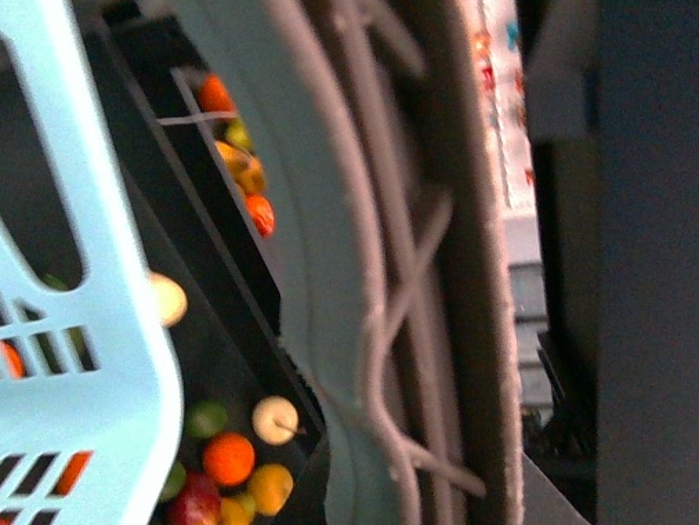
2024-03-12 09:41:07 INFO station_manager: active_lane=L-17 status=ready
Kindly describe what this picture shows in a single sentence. The picture shows a close, tilted view of a large brown and grey-green object with cord-like strands, beside a pale blue plastic basket, with assorted colourful fruit lying on a dark surface behind them.
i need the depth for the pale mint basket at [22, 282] Depth: 229 mm.
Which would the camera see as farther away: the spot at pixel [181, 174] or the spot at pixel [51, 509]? the spot at pixel [181, 174]
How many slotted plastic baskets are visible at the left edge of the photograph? One basket.
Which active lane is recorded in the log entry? Lane L-17.
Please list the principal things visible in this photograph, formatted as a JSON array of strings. ["pale blue slotted plastic basket", "orange round fruit", "yellow fruit", "green fruit", "dark red fruit", "pale cream round fruit", "dark surface", "large brown and grey-green object with cord-like strands"]
